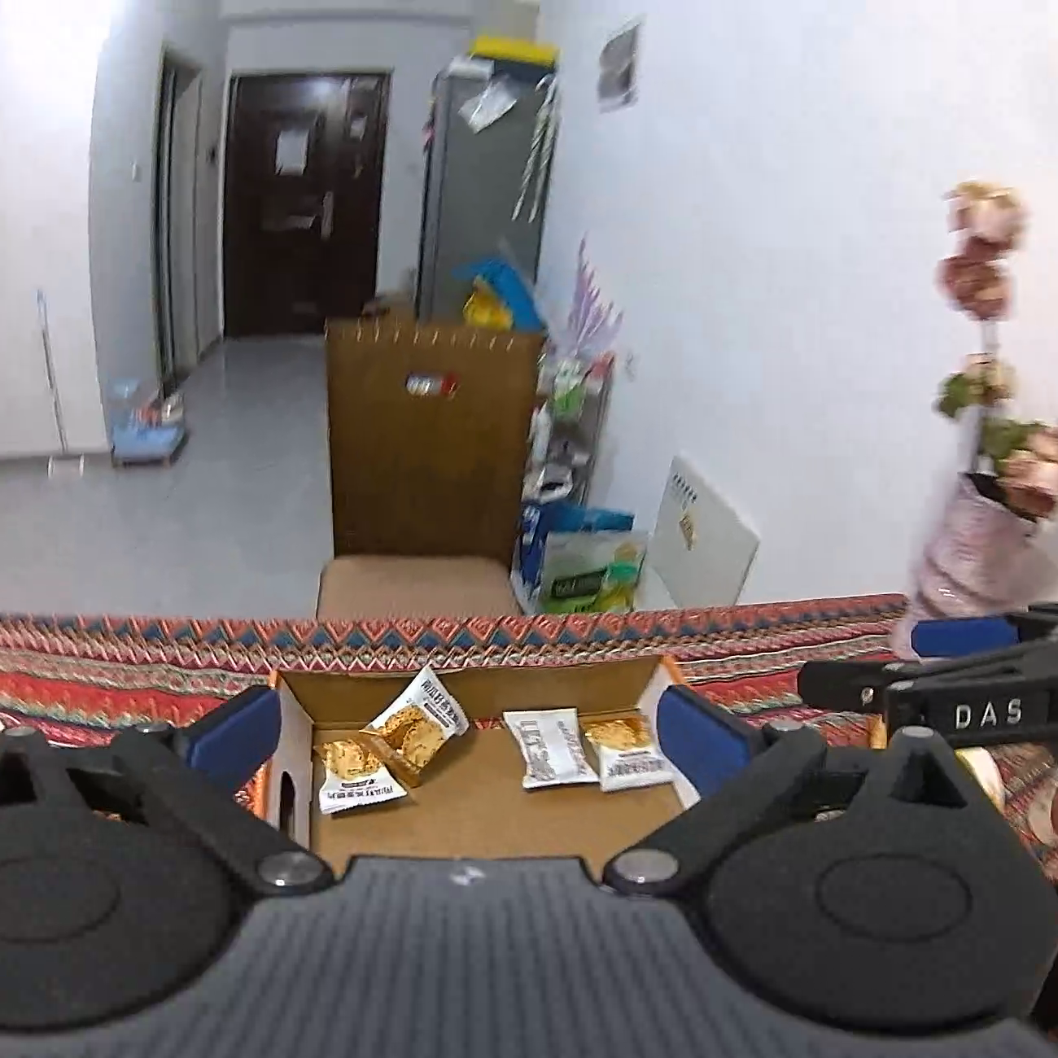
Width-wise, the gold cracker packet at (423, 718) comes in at 2.0 inches.
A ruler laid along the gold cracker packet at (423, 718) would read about 2.9 inches.
